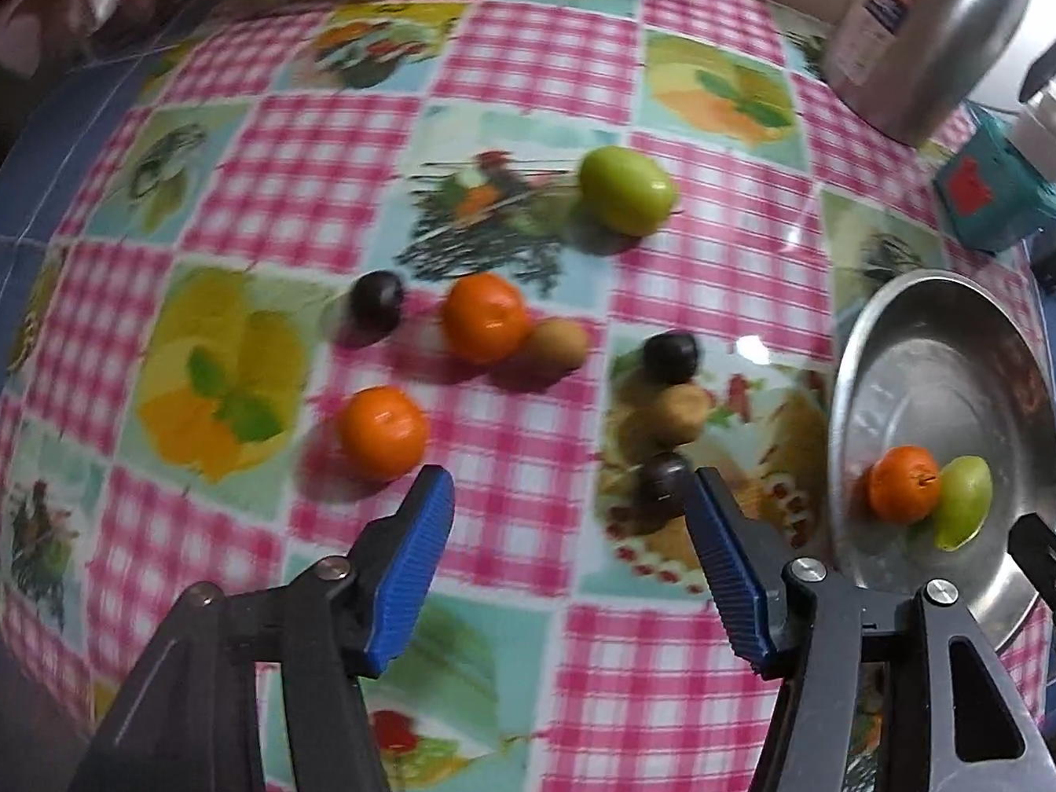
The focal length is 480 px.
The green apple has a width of 5cm.
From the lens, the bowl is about 22cm away.
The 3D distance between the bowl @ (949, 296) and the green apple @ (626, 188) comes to 21cm.
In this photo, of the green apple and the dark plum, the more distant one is the green apple.
